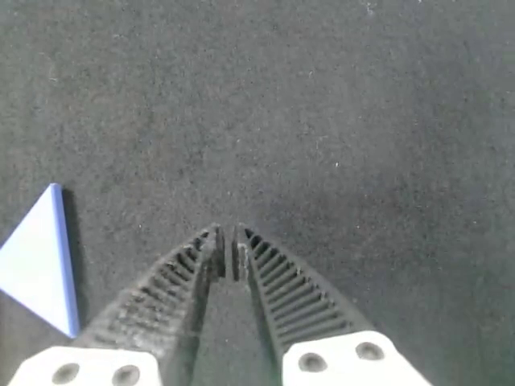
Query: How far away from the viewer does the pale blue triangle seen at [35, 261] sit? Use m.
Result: It's about 0.15 metres away.
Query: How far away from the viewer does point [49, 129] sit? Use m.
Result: It's about 0.17 metres away.
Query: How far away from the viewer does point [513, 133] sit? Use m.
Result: It's about 0.18 metres away.
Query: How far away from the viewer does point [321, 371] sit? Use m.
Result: It's about 0.07 metres away.
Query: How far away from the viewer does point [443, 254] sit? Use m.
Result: It's about 0.17 metres away.
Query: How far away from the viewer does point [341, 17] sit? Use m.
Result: It's about 0.18 metres away.
